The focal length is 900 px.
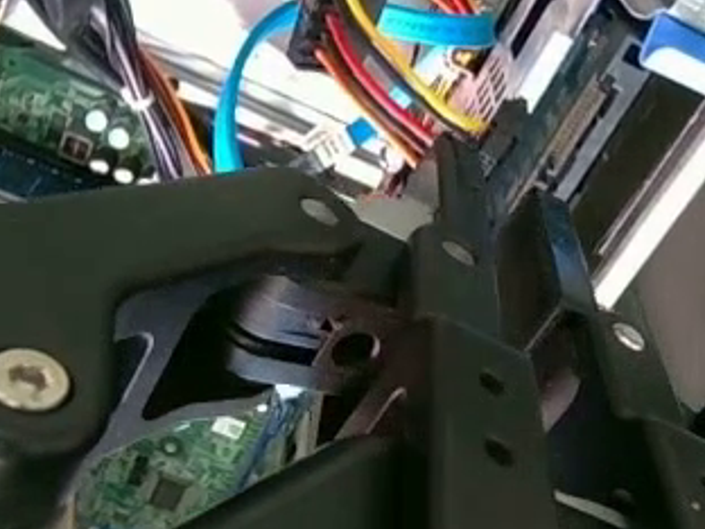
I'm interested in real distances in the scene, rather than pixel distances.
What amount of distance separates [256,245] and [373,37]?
8.2cm

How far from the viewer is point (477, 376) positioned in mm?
92

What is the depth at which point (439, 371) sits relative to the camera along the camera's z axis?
90 millimetres

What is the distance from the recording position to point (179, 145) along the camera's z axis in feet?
0.920

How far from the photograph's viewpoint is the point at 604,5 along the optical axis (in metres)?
0.183

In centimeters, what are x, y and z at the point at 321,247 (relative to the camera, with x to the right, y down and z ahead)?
(-0.3, -0.2, 10.7)

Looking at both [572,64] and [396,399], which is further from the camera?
[572,64]

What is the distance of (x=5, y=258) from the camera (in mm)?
82

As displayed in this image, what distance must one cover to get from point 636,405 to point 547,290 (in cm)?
2.8

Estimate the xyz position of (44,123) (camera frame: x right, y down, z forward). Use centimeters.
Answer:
(-11.3, -5.2, 33.9)

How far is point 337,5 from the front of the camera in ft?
0.550

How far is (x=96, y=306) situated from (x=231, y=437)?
34.5cm

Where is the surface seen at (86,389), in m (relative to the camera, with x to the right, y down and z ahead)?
(-0.021, 0.010, 0.074)

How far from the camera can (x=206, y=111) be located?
13.30 inches

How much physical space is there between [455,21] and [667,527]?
0.150 metres

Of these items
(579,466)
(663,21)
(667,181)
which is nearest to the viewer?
(579,466)

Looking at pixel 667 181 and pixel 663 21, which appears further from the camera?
pixel 667 181

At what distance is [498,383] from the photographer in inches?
3.66

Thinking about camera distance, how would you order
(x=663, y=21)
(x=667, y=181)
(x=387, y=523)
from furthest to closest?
(x=667, y=181), (x=663, y=21), (x=387, y=523)

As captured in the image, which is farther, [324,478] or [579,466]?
[579,466]

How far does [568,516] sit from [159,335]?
46 mm

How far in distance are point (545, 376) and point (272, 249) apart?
0.153 feet

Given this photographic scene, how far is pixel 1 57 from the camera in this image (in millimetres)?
327
